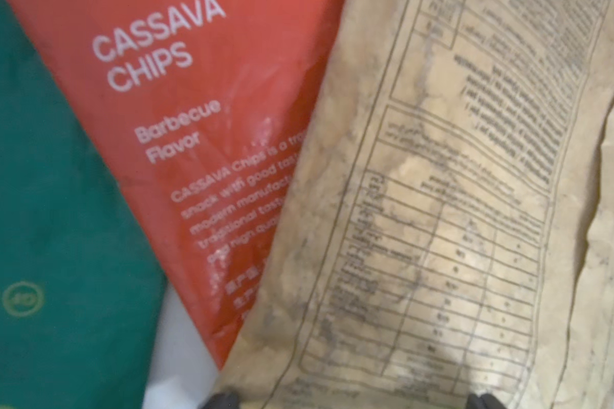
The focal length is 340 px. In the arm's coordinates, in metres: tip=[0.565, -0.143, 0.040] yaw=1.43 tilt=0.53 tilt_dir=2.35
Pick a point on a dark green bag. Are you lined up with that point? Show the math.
Dark green bag: pixel (2, 281)
Going straight down, the gripper lands at: (342, 400)
Offset right in the image ≈ -0.079 m
Offset up in the image ≈ 0.035 m
Image right, in the arm's axes = (cos(yaw), sin(yaw)) = (cos(1.43), sin(1.43)) = (0.140, 0.990)
Image up, in the arm's axes = (-sin(yaw), cos(yaw)) = (-0.990, 0.140)
Move = offset right × image right + offset up × image up = -0.079 × (0.140, 0.990) + 0.035 × (-0.990, 0.140) = (-0.046, -0.073) m
Target = tip + move = (0.565, -0.143) + (-0.046, -0.073) = (0.519, -0.216) m
Length of the move = √((-0.046)² + (-0.073)²) = 0.086 m
Lined up (within 0.02 m)? 0.086 ≥ 0.02, so no
